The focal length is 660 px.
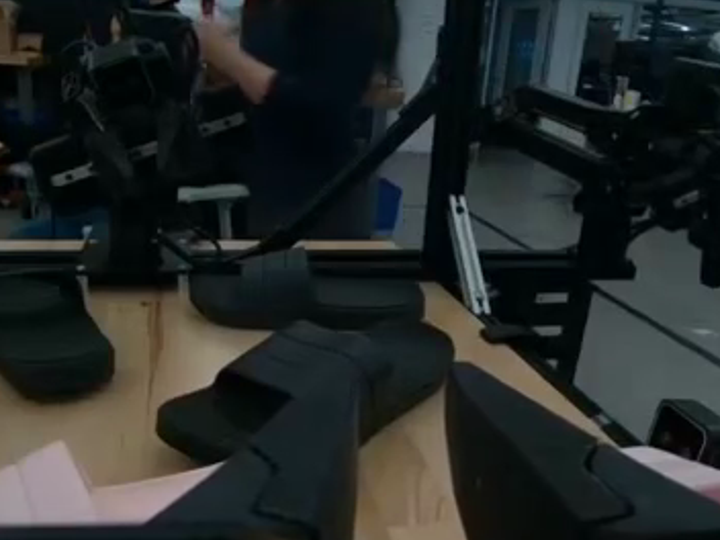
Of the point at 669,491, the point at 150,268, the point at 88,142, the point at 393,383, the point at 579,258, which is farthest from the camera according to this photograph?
the point at 579,258

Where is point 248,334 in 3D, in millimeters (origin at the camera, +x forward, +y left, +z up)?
(626, 106, -61)

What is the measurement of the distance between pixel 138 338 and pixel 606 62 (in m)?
4.723

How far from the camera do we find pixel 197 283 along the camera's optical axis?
0.695 meters

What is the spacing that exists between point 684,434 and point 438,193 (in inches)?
18.11

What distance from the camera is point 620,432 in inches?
19.94

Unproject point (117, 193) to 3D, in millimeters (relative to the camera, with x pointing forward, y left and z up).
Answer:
(570, 211, 66)

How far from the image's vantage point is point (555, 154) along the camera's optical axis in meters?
0.911

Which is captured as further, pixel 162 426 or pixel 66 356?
pixel 66 356

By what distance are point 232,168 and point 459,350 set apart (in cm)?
28.2

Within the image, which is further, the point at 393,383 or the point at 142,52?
the point at 142,52

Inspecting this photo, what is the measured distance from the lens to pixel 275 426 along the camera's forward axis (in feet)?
0.262

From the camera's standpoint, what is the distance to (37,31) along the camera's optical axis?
3.717 metres

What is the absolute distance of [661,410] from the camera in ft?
1.462

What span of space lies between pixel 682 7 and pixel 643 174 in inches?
174.32

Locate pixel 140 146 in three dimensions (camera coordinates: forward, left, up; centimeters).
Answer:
(57.2, 19.2, 10.7)

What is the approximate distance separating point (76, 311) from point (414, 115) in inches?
16.96

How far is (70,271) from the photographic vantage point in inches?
27.59

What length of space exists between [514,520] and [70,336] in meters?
0.538

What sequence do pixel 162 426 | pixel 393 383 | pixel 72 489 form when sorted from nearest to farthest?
pixel 72 489
pixel 162 426
pixel 393 383

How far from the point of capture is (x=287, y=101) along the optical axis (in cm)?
105.0

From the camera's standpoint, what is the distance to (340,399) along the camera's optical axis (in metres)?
0.090

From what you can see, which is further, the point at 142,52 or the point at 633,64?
the point at 633,64
